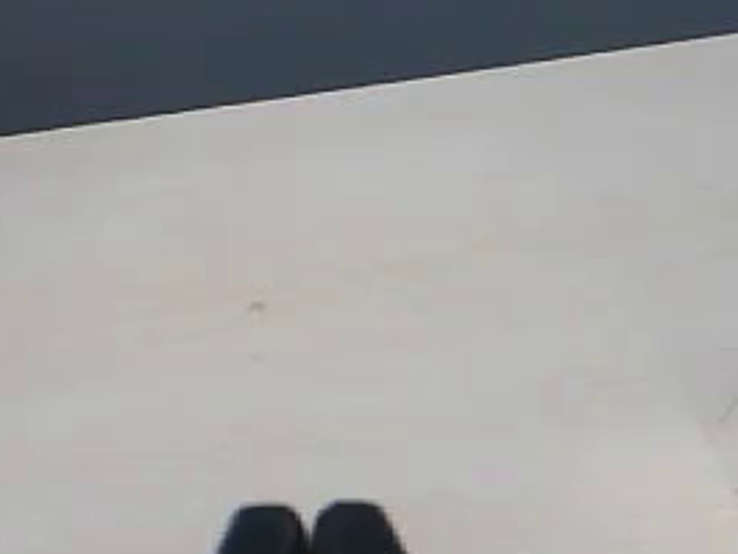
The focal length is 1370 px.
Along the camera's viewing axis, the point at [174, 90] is 1.051m out.
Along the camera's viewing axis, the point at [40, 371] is 0.514m out.
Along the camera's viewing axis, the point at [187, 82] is 1.048m out.
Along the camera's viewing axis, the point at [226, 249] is 0.580m out.
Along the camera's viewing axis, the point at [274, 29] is 1.032m out.
